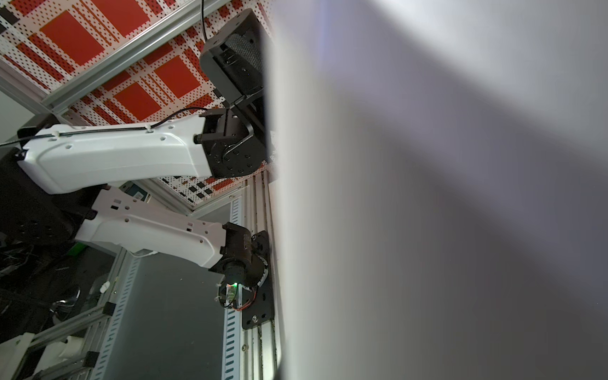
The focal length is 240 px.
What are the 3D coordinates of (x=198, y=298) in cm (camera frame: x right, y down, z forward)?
(-25.7, 24.5, 60.4)

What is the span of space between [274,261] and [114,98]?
50.5cm

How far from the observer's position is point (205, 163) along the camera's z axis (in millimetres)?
284

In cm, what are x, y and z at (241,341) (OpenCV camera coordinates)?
(-12.5, 28.4, 49.7)

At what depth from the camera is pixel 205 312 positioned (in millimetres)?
571

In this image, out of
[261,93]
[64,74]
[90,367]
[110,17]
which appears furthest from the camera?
[90,367]

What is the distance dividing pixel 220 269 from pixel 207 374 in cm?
21.0

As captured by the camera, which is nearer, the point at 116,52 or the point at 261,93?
the point at 261,93

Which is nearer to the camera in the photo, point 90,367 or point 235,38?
point 235,38

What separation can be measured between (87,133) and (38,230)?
0.429ft

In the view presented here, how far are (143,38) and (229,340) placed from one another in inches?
23.03

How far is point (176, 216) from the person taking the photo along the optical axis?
0.40 meters

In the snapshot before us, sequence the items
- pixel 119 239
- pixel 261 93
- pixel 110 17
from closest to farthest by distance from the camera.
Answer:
1. pixel 261 93
2. pixel 119 239
3. pixel 110 17

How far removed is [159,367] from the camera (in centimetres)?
54.7

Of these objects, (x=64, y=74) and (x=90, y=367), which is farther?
(x=90, y=367)

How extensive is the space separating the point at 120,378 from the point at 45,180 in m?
0.53

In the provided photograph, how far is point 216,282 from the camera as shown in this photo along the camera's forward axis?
60.6cm

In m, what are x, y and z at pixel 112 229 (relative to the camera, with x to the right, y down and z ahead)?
(-0.265, 0.051, 0.341)

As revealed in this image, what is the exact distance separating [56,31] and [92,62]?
6.2 cm

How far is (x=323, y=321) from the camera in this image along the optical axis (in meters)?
0.26

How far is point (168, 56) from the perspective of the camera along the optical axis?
0.51m

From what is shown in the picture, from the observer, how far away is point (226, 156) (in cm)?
27.7

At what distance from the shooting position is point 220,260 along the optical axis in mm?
437
